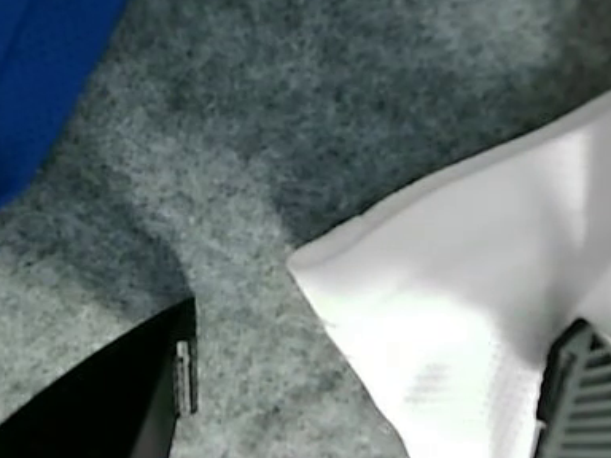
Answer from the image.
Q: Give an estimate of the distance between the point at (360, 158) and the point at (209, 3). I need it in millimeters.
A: around 31 mm
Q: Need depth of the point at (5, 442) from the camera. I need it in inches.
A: around 3.5 in
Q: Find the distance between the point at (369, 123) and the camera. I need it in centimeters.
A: around 10.6 cm
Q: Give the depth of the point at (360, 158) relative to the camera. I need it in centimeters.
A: around 10.8 cm
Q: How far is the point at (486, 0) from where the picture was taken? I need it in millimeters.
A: around 100 mm
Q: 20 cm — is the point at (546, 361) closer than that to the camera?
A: yes
